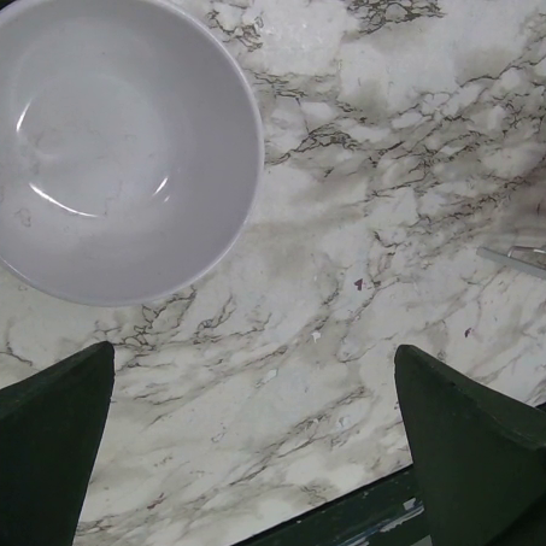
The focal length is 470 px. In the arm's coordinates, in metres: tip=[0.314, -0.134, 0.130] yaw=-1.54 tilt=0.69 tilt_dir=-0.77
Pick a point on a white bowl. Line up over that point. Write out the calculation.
White bowl: at (104, 145)
Going straight down, the gripper lands at: (184, 290)
Error right in the picture ≈ -0.014 m
Error up in the picture ≈ 0.054 m
Picture right, in the arm's axes = (cos(yaw), sin(yaw)) = (cos(-1.54), sin(-1.54)) = (0.031, -1.000)
Picture up, in the arm's axes = (-sin(yaw), cos(yaw)) = (1.000, 0.031)
Move = error right × picture right + error up × picture up = -0.014 × (0.031, -1.000) + 0.054 × (1.000, 0.031) = (0.054, 0.016) m
Target = tip + move = (0.314, -0.134) + (0.054, 0.016) = (0.368, -0.118) m
Length of the move = √(0.054² + 0.016²) = 0.056 m
Lined up to begin with (within 0.02 m)? 0.056 ≥ 0.02, so no
